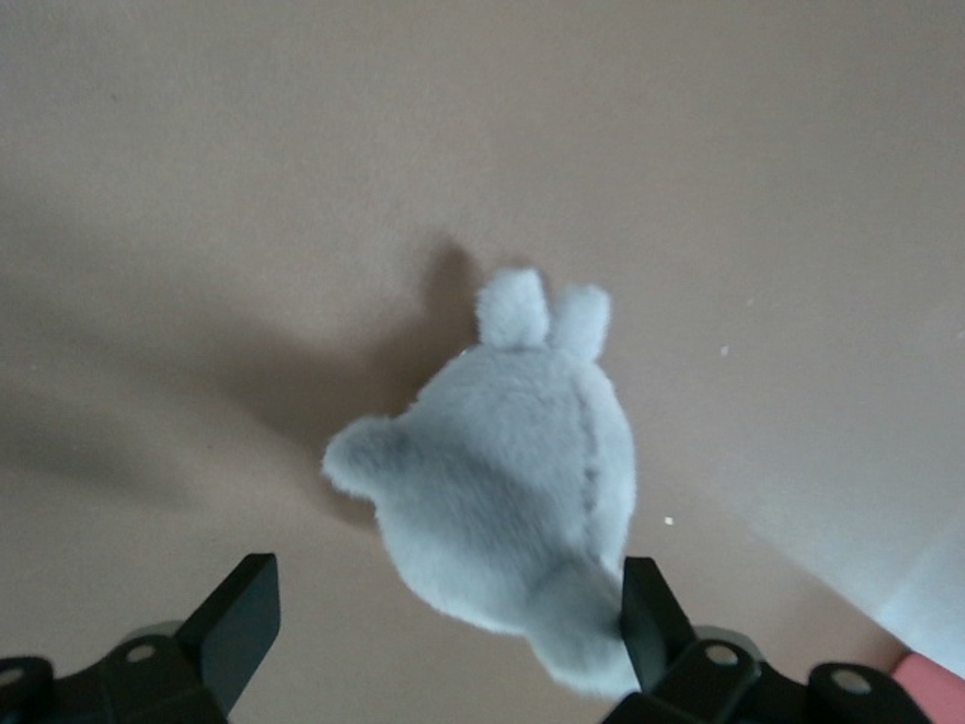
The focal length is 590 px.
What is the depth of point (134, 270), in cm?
16.2
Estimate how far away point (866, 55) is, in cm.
24.5
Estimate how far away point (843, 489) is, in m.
0.33
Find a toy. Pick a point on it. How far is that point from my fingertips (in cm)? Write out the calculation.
Where the fingertips would meet: at (450, 589), depth ≈ 16.4 cm
Toy: at (505, 483), depth ≈ 15.7 cm
Forward = object depth − fingertip depth = 15.7 − 16.4 = -0.7 cm
Right of the fingertips ≈ 1.5 cm
Down from the fingertips ≈ -3.1 cm
Total distance = √(forward² + right² + down²) = √((-0.7)² + 1.5² + (-3.1)²) = 3.5 cm
